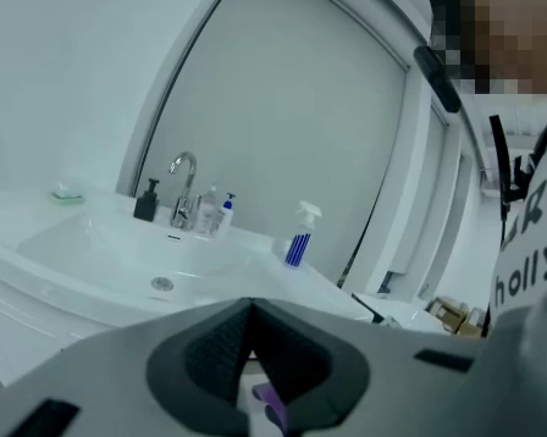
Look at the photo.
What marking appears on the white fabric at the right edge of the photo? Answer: The white fabric bears dark printed lettering, only part of which is visible.
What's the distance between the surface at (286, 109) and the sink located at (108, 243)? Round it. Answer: about 0.99 meters
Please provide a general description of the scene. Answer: The photo shows a white washbasin with a curved chrome faucet, with several bottles standing along its rim. A dark gripper occupies the bottom of the view, and part of a person in a white garment with dark lettering is visible at the right. The surroundings are mostly white, with a large pale panel behind the basin.
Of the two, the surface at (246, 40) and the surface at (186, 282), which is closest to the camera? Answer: the surface at (186, 282)
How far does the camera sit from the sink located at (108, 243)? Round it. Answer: about 0.44 meters
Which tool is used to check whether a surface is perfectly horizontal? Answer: A spirit level.
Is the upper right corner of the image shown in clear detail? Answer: No, part of the upper right corner is obscured by coarse pixelation.
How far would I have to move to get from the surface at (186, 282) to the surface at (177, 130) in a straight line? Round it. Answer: about 0.65 meters
